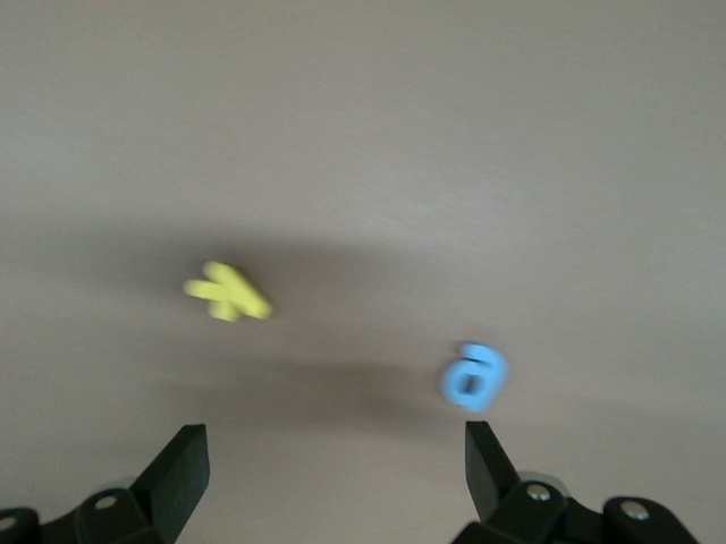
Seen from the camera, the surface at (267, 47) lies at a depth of 8.4 in.
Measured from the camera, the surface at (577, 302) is 9.0 in away.
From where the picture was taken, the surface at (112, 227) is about 8.6 in away.
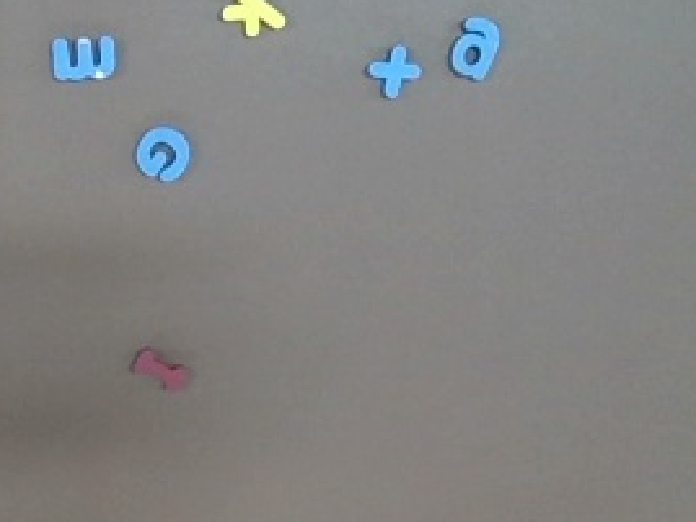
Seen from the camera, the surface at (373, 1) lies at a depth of 24.1 in.
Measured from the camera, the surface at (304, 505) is 26.0 in away.
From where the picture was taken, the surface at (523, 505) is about 26.9 in away.
